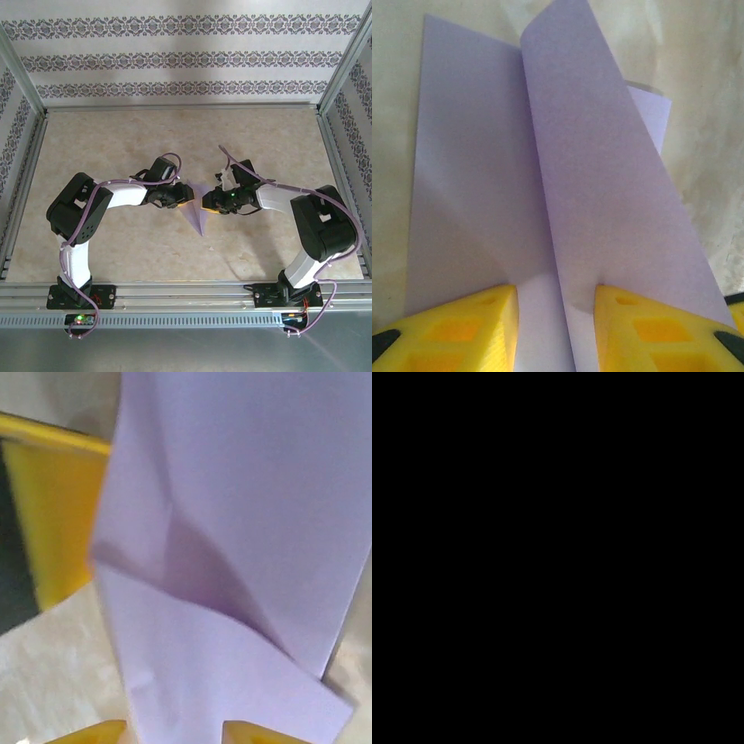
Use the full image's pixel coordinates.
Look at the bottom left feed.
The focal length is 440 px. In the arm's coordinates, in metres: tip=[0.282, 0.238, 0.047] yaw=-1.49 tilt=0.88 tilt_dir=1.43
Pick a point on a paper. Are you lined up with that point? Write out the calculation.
Paper: at (263, 470)
Where the gripper would land if it went straight down: (284, 683)
Offset right in the image ≈ -0.011 m
Offset up in the image ≈ 0.055 m
Image right, in the arm's axes = (cos(yaw), sin(yaw)) = (cos(-1.49), sin(-1.49)) = (0.081, -0.997)
Image up, in the arm's axes = (-sin(yaw), cos(yaw)) = (0.997, 0.081)
Move = offset right × image right + offset up × image up = -0.011 × (0.081, -0.997) + 0.055 × (0.997, 0.081) = (0.054, 0.015) m
Target = tip + move = (0.282, 0.238) + (0.054, 0.015) = (0.336, 0.253) m
Distance to move = √(0.054² + 0.015²) = 0.056 m
Lined up (within 0.02 m)? 0.056 ≥ 0.02, so no
